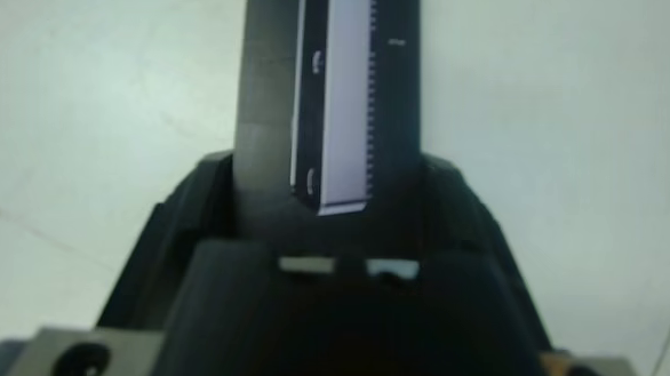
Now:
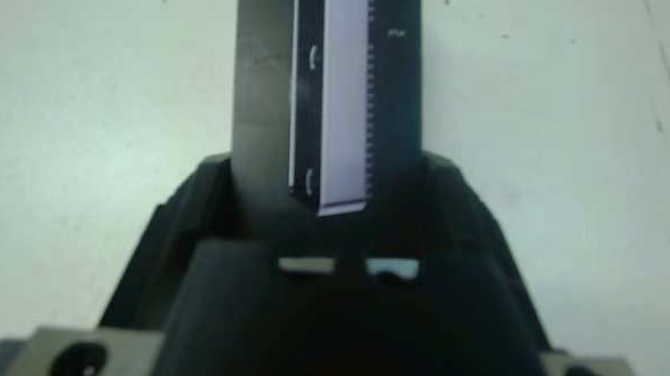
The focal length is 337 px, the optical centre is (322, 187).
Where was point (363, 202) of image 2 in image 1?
moved
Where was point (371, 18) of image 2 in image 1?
moved
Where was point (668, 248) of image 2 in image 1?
out of view
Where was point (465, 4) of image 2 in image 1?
out of view
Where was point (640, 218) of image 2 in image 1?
out of view
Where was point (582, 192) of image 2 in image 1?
out of view
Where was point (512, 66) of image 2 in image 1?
out of view
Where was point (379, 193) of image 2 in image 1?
moved
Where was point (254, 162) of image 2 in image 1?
moved
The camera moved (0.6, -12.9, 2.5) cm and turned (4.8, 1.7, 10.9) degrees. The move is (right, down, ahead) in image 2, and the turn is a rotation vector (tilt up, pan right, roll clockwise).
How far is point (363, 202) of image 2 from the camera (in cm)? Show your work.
Same point in image 1: it moved, so can't triangulate
Depth ≈ 9.7 cm
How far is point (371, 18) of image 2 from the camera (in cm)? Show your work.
Same point in image 1: it moved, so can't triangulate
Depth ≈ 10.1 cm
